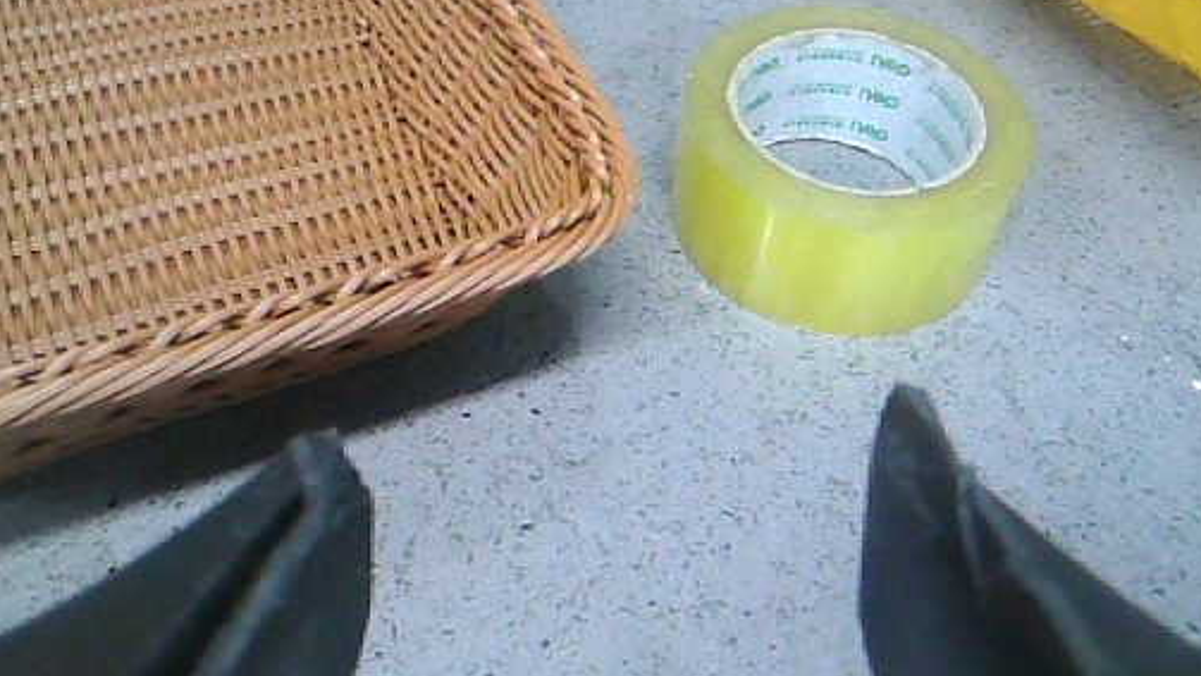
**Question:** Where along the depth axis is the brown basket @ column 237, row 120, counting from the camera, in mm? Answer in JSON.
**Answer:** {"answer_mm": 394}

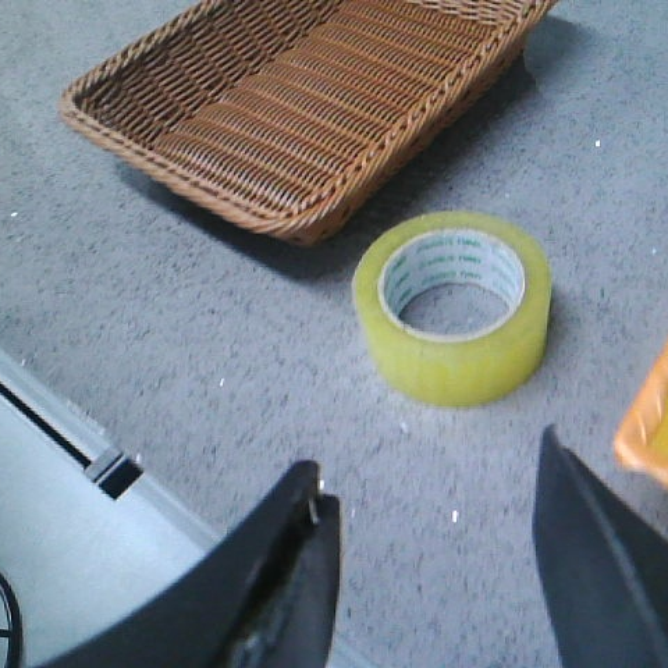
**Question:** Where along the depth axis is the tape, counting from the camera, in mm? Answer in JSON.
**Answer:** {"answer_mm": 410}

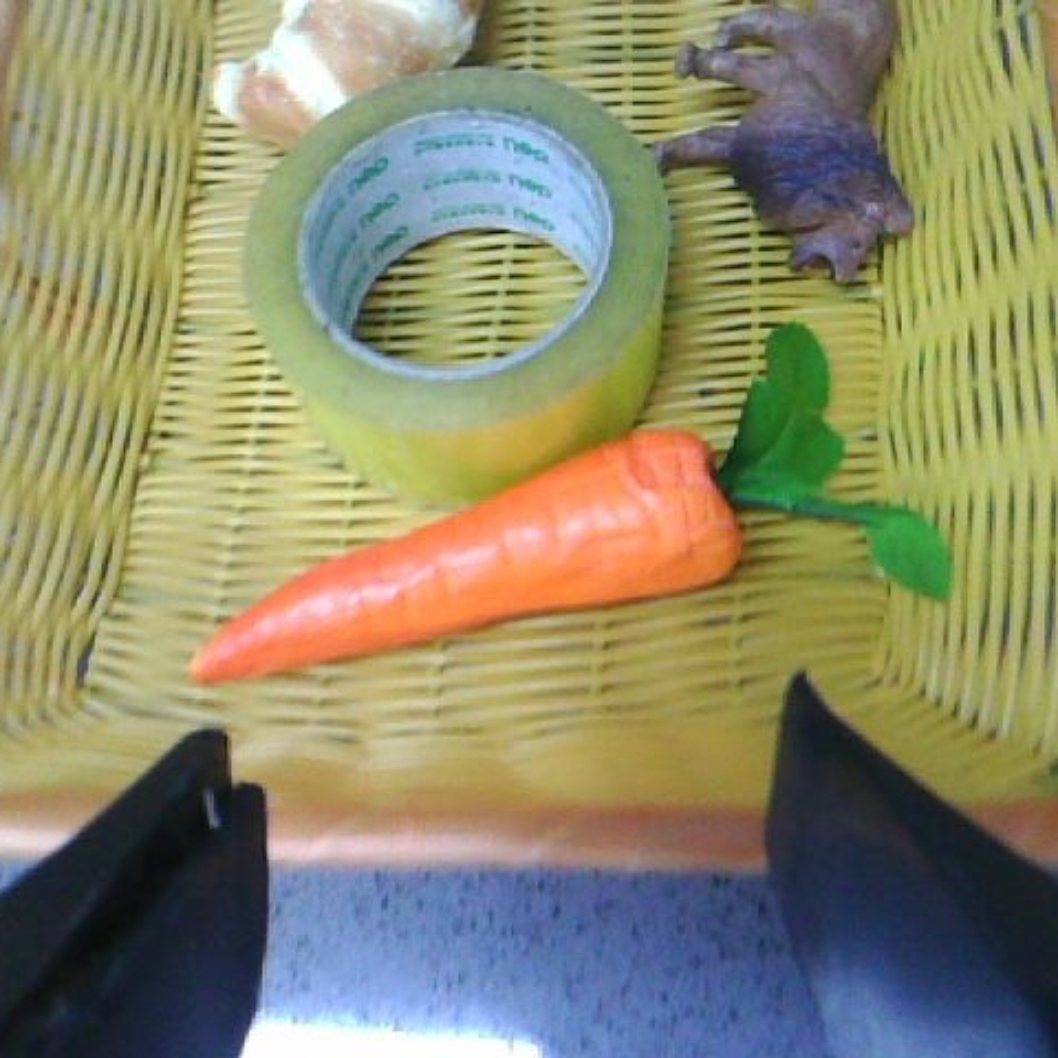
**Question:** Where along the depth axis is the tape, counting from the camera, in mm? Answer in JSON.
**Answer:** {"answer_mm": 304}

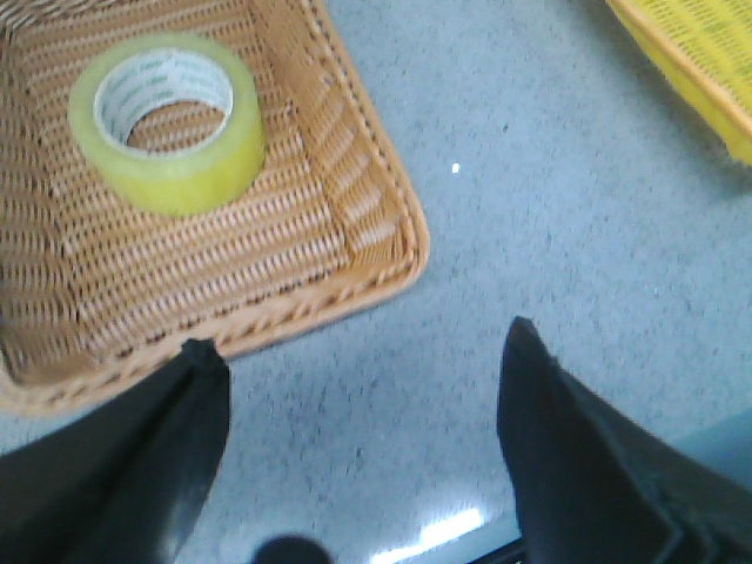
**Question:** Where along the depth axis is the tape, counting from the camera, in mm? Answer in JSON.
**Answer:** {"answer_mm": 370}

